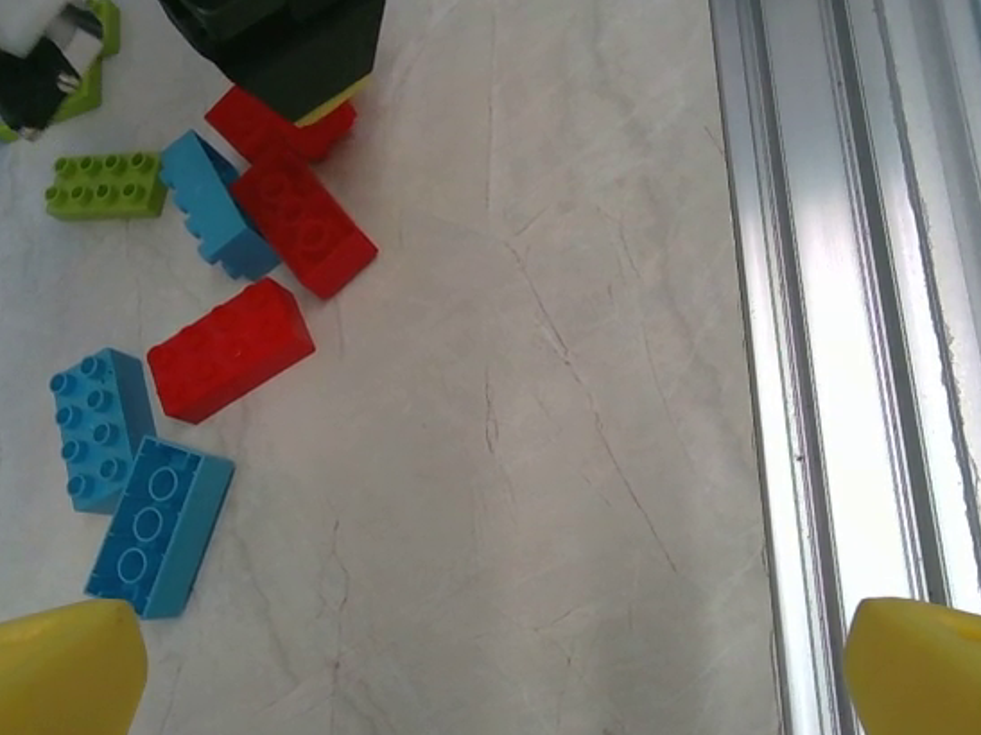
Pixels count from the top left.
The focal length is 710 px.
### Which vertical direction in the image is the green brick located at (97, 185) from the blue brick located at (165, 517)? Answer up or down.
up

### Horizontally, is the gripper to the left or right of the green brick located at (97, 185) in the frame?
right

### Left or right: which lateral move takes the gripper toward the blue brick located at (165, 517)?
left

